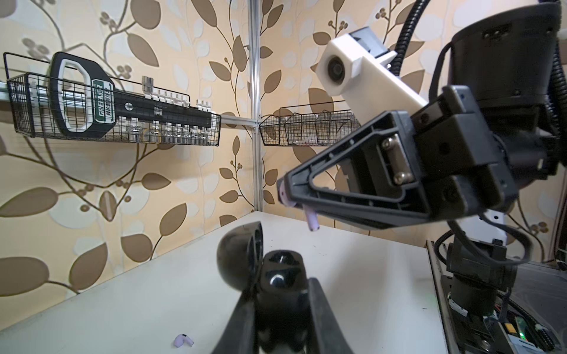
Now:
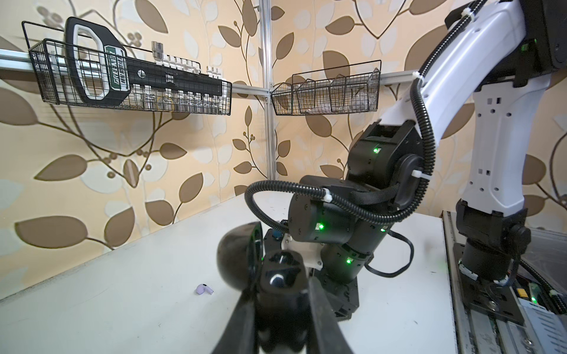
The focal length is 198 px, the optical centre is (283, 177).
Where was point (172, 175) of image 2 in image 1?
[153, 206]
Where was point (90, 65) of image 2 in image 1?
[74, 96]
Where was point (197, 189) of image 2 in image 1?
[179, 220]
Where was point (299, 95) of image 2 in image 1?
[286, 127]
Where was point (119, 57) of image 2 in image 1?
[106, 90]
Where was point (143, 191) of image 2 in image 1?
[119, 225]
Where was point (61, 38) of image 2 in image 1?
[45, 70]
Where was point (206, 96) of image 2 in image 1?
[195, 127]
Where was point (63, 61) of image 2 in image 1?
[44, 92]
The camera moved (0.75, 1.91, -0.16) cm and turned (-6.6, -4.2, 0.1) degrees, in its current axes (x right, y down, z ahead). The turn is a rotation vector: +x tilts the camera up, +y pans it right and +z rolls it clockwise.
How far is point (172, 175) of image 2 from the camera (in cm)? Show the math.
Match in image 1: (153, 206)
Lens distortion: small
With the camera's turn undone = (153, 206) rotated by (6.6, 4.2, -0.1) degrees = (174, 182)
Disparity in y = 182 − 175 = 7 px, too small to triangulate
Depth by eye ≈ 64.8 cm
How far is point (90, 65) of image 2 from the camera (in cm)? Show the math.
Match in image 1: (74, 96)
Lens distortion: small, but non-square pixels can throw off triangulation
Depth by eye ≈ 35.4 cm
